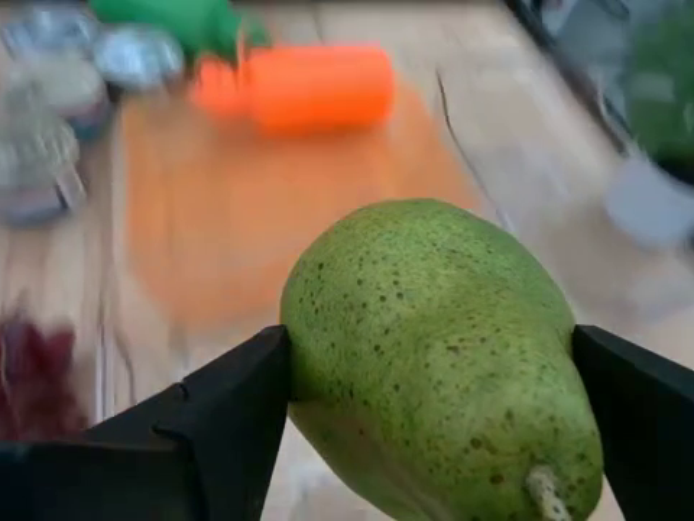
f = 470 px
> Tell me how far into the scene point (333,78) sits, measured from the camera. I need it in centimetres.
44.7 cm
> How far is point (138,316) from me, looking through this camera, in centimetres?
35.9 cm
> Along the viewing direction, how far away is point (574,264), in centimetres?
43.7 cm
